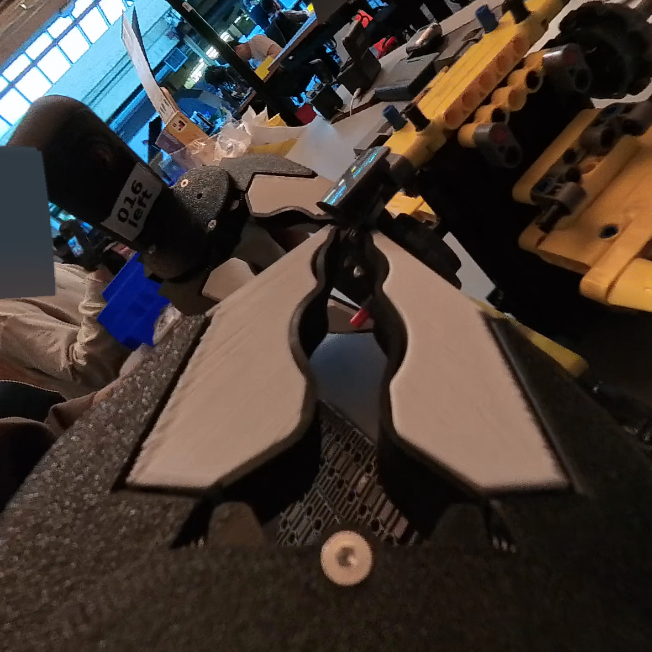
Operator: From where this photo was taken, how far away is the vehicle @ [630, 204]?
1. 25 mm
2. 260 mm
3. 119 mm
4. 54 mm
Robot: 3
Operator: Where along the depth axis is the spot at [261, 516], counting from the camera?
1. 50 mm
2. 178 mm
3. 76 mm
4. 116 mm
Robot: 3
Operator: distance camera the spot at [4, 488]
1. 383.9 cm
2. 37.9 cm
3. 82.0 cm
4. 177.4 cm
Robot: 2
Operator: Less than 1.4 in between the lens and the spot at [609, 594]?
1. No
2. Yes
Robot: 1
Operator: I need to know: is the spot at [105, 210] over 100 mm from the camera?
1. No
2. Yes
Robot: 2
